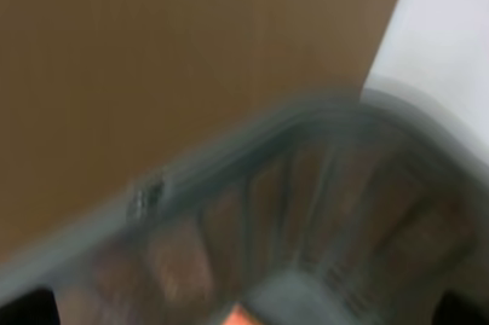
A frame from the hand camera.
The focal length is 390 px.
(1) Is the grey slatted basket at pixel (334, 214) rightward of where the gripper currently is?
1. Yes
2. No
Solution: 1
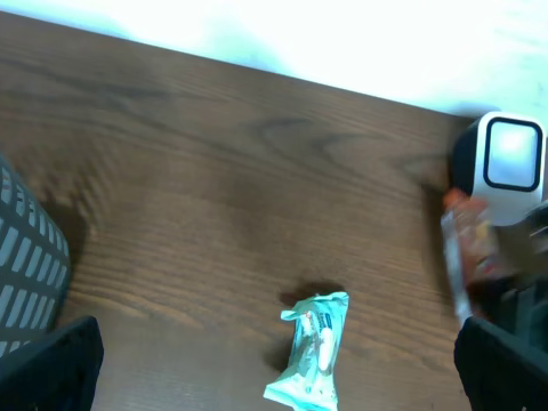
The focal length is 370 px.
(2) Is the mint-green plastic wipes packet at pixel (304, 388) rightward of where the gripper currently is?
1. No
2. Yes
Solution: 2
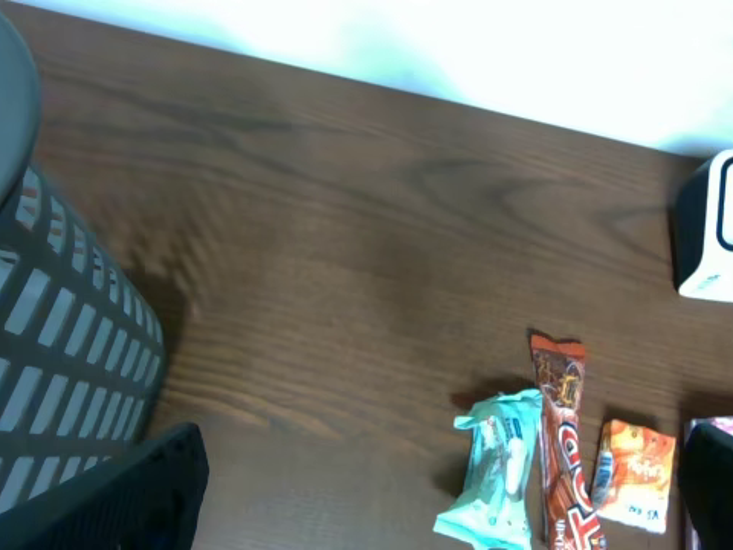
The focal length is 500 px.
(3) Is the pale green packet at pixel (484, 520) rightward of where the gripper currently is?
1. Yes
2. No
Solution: 1
